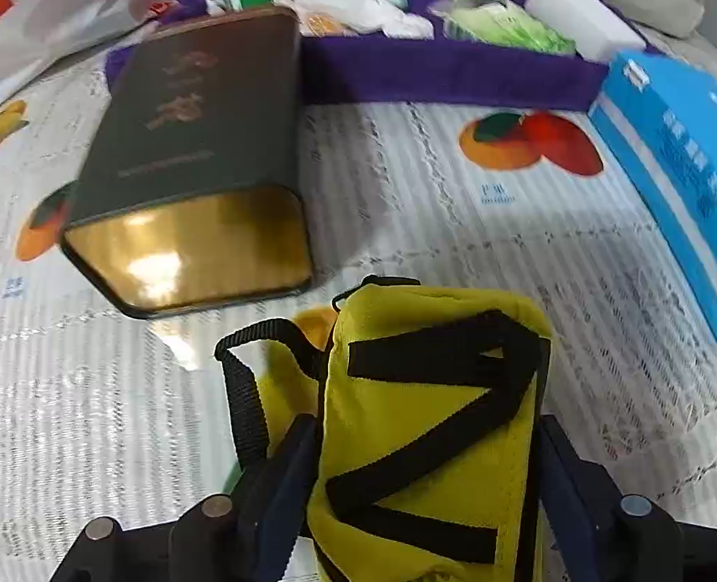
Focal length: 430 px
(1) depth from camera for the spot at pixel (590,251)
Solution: 6.8 inches
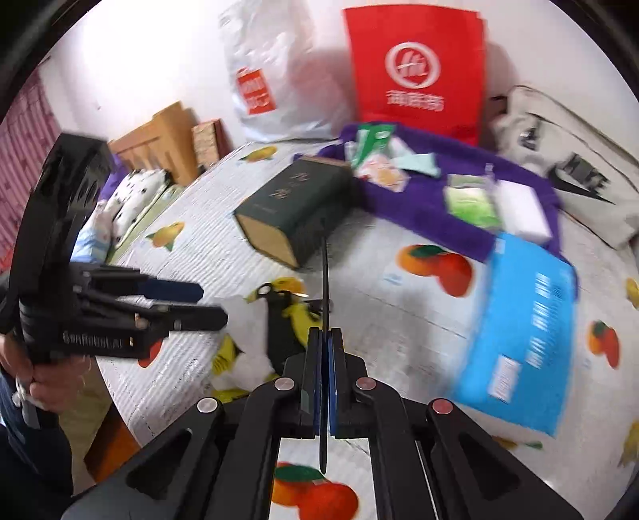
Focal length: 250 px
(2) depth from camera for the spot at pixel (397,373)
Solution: 7.0 inches
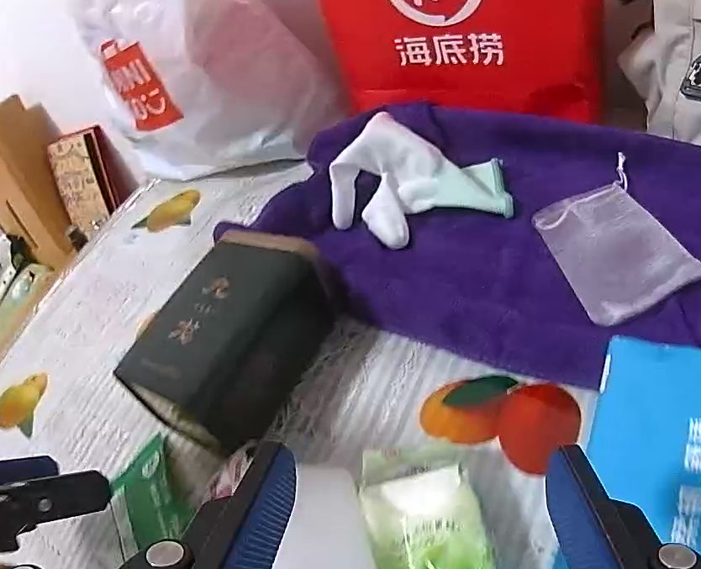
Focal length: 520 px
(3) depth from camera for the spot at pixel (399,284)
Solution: 11.4 inches
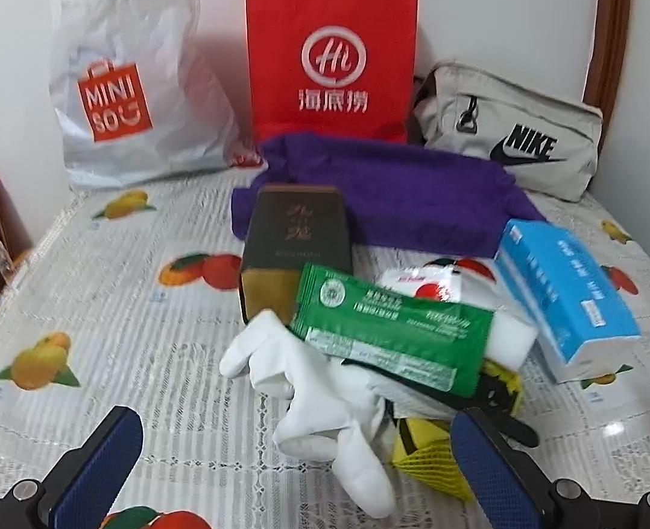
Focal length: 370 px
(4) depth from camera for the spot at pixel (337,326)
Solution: 9.2 inches
